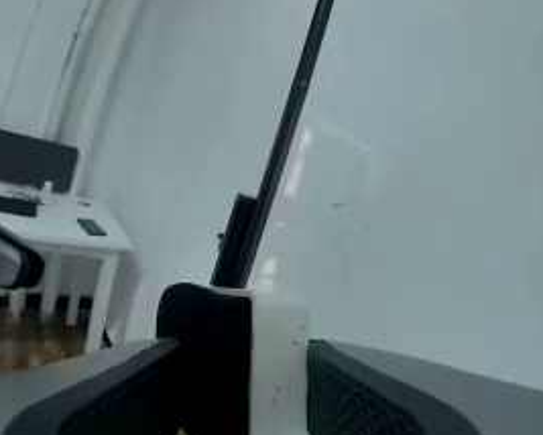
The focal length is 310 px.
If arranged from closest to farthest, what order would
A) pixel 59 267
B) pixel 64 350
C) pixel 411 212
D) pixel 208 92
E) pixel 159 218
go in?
pixel 411 212, pixel 208 92, pixel 159 218, pixel 64 350, pixel 59 267

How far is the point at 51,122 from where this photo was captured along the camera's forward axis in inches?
50.06

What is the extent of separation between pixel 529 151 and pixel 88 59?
1775 millimetres

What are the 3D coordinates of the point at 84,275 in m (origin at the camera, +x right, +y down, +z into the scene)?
(-1.058, 0.347, 1.576)

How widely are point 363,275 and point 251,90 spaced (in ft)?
2.794

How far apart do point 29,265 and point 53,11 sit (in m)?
1.691

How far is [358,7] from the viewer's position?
0.769ft

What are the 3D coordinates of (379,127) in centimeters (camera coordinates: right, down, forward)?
(8.0, -6.6, 21.4)

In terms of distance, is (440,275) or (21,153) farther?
(21,153)

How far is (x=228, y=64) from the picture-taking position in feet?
3.370

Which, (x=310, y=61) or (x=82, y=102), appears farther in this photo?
(x=82, y=102)

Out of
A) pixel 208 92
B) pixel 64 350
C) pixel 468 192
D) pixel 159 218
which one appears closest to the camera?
pixel 468 192

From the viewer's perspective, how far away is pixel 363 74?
0.228m

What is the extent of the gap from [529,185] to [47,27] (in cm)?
182.2

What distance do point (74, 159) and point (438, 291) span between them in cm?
163.9

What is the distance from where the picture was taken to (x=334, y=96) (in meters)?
0.246

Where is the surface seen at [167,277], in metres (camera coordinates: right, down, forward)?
(-0.393, 0.233, 1.132)

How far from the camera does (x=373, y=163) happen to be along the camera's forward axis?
8.49 inches

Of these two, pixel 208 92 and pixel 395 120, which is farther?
pixel 208 92

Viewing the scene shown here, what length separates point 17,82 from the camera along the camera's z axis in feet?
3.700

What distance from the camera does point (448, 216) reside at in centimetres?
17.6

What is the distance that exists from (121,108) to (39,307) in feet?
4.106

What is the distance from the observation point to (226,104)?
1004mm
